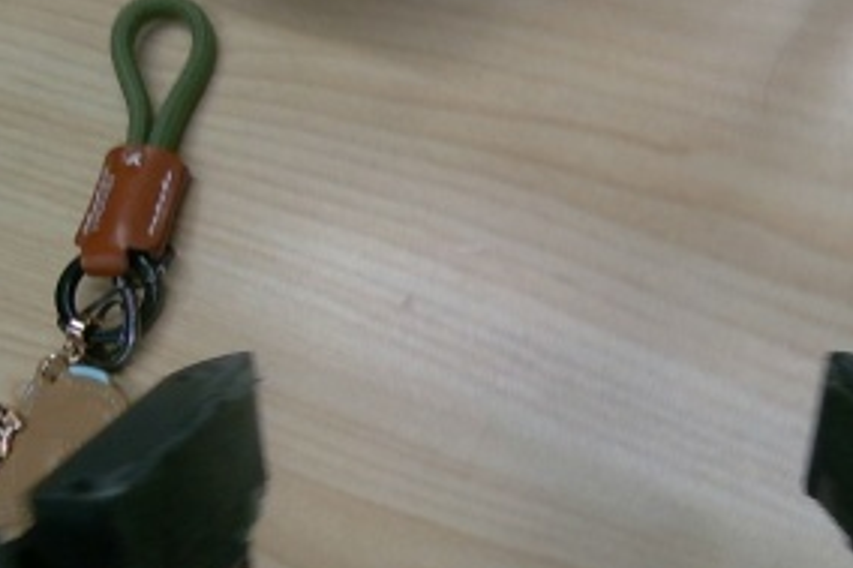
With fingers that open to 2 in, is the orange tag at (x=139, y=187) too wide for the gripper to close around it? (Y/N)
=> N
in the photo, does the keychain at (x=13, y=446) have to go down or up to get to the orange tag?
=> up
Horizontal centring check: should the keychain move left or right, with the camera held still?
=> right
